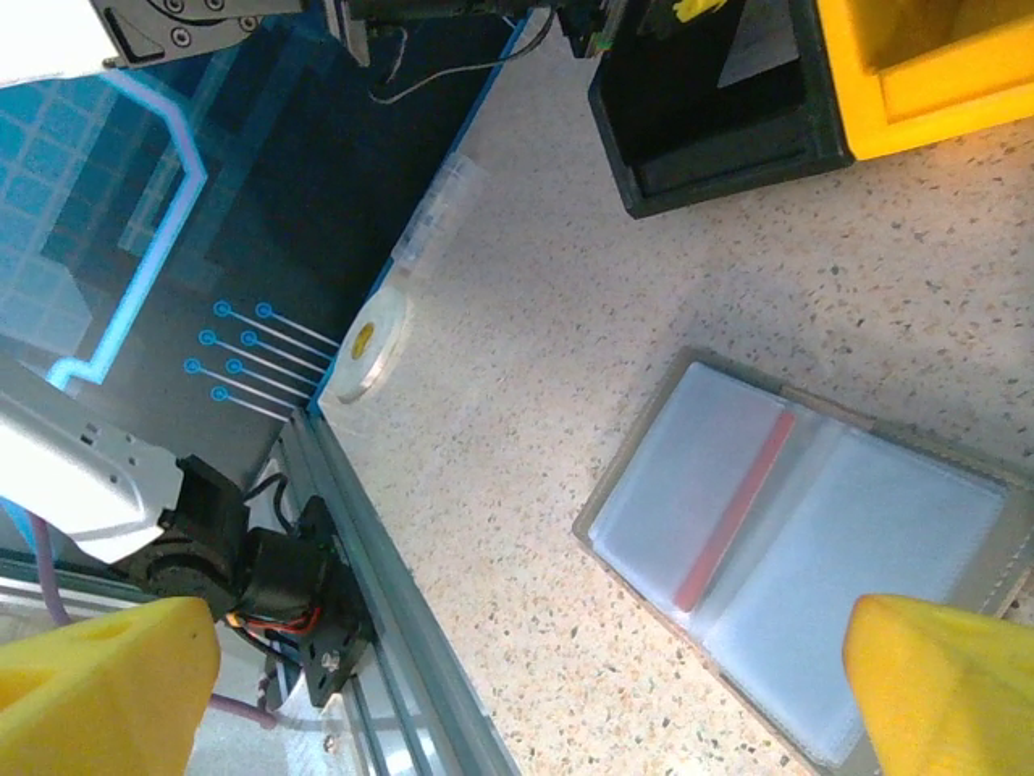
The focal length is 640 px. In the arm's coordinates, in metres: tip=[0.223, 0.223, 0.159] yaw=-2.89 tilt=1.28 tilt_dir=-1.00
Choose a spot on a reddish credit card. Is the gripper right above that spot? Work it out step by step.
Reddish credit card: at (734, 516)
Going straight down, the gripper lands at: (931, 750)
Offset right in the picture ≈ -0.034 m
Offset up in the picture ≈ 0.081 m
Picture right, in the arm's axes = (cos(yaw), sin(yaw)) = (cos(-2.89), sin(-2.89)) = (-0.969, -0.249)
Picture up, in the arm's axes = (-sin(yaw), cos(yaw)) = (0.249, -0.969)
Move = offset right × picture right + offset up × picture up = -0.034 × (-0.969, -0.249) + 0.081 × (0.249, -0.969) = (0.053, -0.070) m
Target = tip + move = (0.223, 0.223) + (0.053, -0.070) = (0.276, 0.153) m
Distance to move = √(0.053² + (-0.070)²) = 0.088 m
Lined up (within 0.02 m)? 0.088 ≥ 0.02, so no
